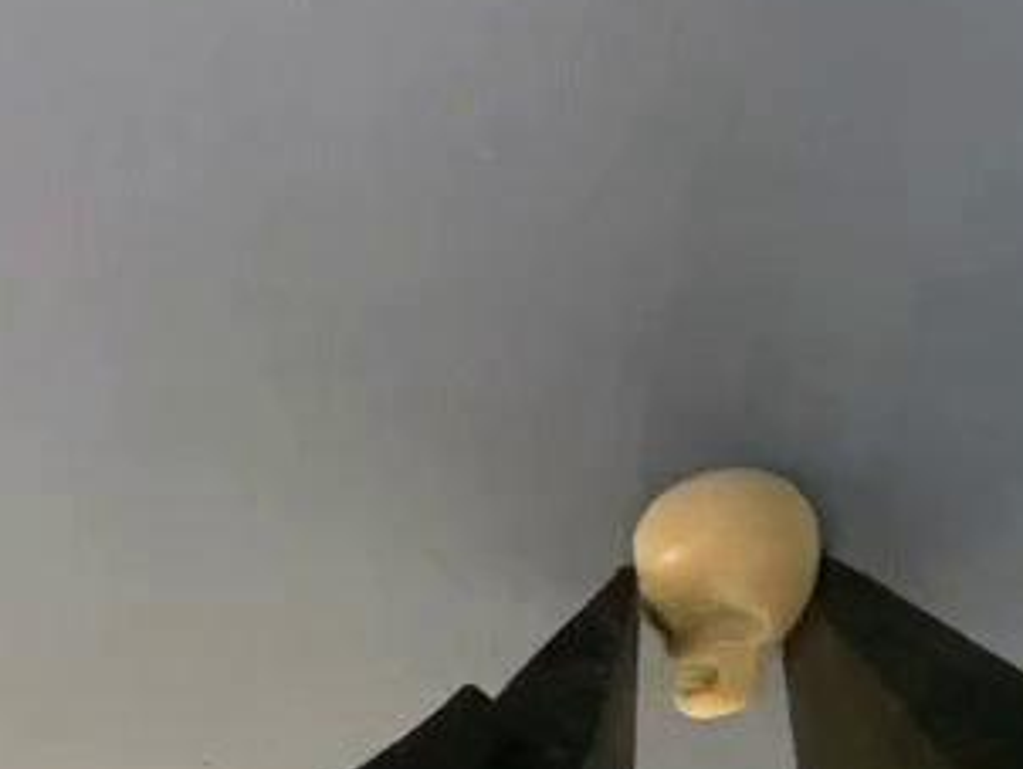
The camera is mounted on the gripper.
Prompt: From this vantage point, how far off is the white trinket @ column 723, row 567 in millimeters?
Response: 93 mm

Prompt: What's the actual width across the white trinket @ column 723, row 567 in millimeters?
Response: 15 mm

